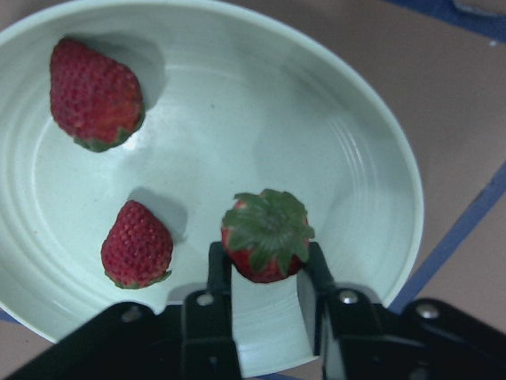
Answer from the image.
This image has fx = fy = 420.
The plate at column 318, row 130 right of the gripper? Yes.
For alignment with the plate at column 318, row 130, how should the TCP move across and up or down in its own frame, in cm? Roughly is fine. Right 2 cm; up 5 cm.
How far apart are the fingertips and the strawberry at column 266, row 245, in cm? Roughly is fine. 3 cm.
